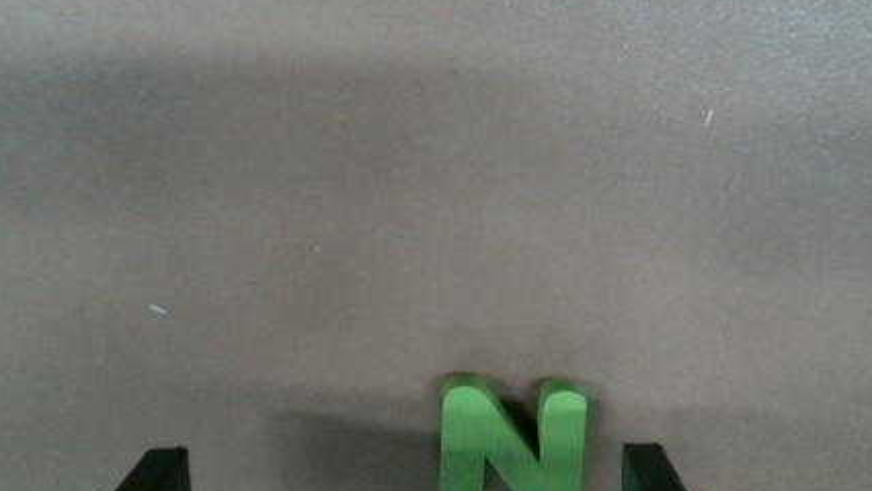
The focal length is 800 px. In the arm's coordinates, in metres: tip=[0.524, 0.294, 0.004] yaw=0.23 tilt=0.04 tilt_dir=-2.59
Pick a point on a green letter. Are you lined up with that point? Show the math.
Green letter: pixel (479, 434)
Spot straight below the gripper: (409, 446)
Gap right in the image ≈ 0.016 m
Gap up in the image ≈ 0.007 m
Image right, in the arm's axes = (cos(yaw), sin(yaw)) = (cos(0.23), sin(0.23)) = (0.974, 0.228)
Image up, in the arm's axes = (-sin(yaw), cos(yaw)) = (-0.228, 0.974)
Move = gap right × image right + gap up × image up = 0.016 × (0.974, 0.228) + 0.007 × (-0.228, 0.974) = (0.014, 0.010) m
Goal = tip + move = (0.524, 0.294) + (0.014, 0.010) = (0.538, 0.304) m
Length of the move = √(0.014² + 0.010²) = 0.017 m
Lined up (within 0.02 m)? 0.017 < 0.02, so yes
